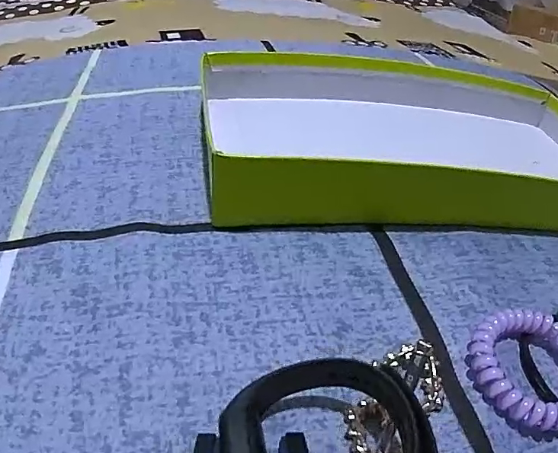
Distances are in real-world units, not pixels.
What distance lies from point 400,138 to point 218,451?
230 millimetres

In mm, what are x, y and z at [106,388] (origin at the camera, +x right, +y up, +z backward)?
(-52, -48, -128)

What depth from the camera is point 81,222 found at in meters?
0.192

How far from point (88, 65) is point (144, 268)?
27.8 cm

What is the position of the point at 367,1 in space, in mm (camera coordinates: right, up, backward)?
(238, 617, -1148)

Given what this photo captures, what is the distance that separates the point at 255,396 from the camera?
0.117 metres

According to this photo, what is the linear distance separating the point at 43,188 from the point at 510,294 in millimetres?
221

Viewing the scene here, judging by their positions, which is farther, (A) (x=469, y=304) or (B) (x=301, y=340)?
(A) (x=469, y=304)

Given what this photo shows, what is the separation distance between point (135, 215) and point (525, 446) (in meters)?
0.177

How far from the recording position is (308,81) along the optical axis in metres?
0.313

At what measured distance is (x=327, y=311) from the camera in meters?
0.162

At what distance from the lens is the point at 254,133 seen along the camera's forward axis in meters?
0.267

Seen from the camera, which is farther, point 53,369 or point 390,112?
point 390,112

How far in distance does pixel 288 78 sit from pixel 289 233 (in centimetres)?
15.4

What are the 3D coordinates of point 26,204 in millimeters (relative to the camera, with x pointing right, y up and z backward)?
(-119, 15, -202)

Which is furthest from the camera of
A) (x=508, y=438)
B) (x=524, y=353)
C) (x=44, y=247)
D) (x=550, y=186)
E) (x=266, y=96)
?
(x=266, y=96)

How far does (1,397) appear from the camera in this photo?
0.119 metres

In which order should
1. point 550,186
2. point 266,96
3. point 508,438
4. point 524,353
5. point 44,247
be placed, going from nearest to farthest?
point 508,438
point 524,353
point 44,247
point 550,186
point 266,96

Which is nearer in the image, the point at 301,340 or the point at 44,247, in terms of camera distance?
the point at 301,340

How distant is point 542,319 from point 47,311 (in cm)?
18.5

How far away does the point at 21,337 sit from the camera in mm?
139

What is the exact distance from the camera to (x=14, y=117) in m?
0.283

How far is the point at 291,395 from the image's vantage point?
134 mm
